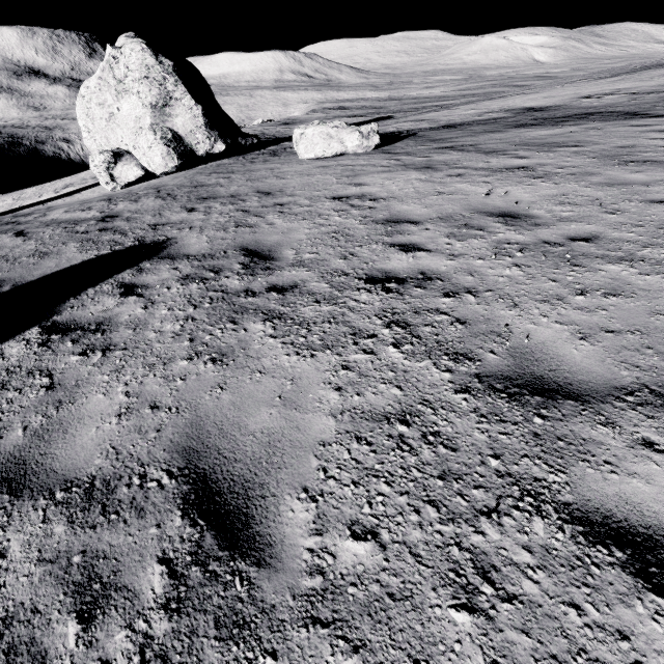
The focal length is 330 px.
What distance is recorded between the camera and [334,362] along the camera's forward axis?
3117 millimetres

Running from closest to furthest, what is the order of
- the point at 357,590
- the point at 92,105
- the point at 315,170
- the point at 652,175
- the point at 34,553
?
the point at 357,590 < the point at 34,553 < the point at 652,175 < the point at 315,170 < the point at 92,105

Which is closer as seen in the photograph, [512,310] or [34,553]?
[34,553]

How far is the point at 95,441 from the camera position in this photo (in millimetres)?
2658

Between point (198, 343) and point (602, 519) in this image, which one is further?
point (198, 343)

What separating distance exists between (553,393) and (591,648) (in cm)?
153

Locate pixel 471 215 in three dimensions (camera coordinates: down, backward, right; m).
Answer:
(-2.00, -5.70, 2.40)

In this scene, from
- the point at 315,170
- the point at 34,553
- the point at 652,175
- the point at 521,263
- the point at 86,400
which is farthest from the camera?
the point at 315,170

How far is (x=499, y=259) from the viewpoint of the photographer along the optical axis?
14.1 feet

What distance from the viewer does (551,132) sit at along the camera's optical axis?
10.6m

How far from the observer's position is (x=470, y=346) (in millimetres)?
3076

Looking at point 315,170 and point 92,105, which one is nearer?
point 315,170

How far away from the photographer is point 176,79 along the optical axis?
51.5 feet

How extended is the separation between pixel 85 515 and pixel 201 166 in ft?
57.5

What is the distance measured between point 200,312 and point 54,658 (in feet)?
10.2

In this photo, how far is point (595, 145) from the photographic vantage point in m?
8.32

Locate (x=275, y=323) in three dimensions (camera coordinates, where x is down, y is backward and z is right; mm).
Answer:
(-100, -3766, -641)

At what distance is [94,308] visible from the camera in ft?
14.7

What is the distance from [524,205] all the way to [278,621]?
653 centimetres

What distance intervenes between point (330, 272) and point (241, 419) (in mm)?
2568

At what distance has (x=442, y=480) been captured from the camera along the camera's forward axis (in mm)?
2105

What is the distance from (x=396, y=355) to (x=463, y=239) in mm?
2809

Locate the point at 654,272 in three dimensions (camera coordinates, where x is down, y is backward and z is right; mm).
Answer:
(-657, -3656, 3548)
